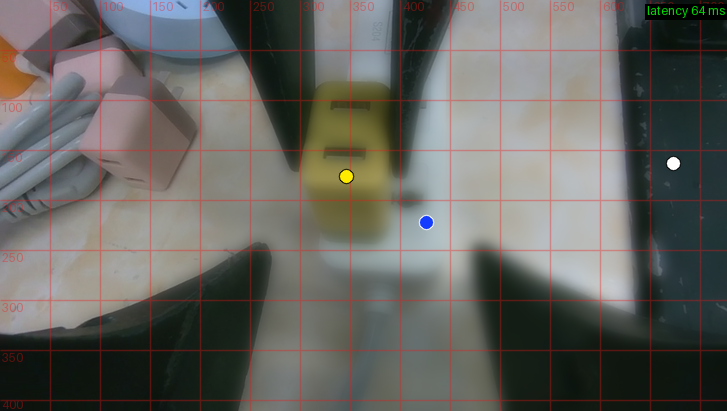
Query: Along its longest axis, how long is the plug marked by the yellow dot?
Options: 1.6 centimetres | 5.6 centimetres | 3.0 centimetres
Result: 5.6 centimetres
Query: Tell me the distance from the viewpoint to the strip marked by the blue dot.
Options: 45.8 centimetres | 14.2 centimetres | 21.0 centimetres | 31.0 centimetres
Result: 14.2 centimetres
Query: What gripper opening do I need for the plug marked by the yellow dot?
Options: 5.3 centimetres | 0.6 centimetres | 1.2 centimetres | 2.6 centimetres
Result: 2.6 centimetres
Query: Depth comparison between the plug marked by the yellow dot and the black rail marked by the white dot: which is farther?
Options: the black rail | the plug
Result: the black rail
